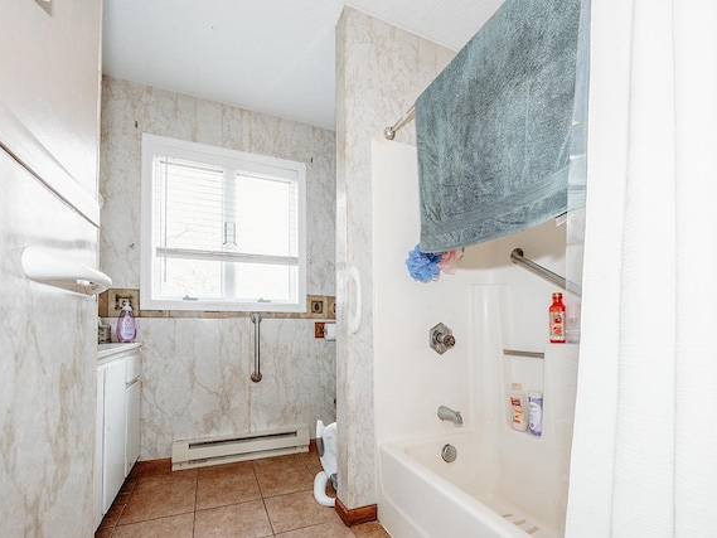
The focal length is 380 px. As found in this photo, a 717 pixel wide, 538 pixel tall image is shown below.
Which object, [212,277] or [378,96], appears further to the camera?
[212,277]

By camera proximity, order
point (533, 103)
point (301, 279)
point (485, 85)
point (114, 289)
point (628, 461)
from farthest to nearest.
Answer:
point (301, 279) → point (114, 289) → point (485, 85) → point (533, 103) → point (628, 461)

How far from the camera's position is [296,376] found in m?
2.72

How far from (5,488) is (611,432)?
32.3 inches

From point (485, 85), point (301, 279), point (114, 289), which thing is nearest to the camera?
point (485, 85)

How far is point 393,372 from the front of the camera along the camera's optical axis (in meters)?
1.70

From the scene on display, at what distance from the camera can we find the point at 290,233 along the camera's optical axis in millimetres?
2910

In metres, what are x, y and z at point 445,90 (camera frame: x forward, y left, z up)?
(1.47, -0.34, 0.70)

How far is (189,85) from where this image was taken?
2533 millimetres

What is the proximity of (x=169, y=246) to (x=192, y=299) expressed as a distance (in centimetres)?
38

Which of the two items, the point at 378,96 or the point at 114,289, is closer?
the point at 378,96

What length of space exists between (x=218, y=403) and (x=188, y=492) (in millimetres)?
554

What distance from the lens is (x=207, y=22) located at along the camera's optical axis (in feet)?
6.56

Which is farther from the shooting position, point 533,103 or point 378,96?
point 378,96

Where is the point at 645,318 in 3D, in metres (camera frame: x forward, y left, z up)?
(0.55, -0.43, -0.07)

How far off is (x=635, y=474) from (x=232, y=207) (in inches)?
106

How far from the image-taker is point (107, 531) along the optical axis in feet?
5.46

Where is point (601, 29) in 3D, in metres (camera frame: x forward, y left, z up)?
(0.67, -0.45, 0.44)

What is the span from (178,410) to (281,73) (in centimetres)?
221

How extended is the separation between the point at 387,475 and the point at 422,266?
0.91m

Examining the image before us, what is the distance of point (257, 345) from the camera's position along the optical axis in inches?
103

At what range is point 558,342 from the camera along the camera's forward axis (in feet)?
4.90

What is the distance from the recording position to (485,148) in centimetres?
125
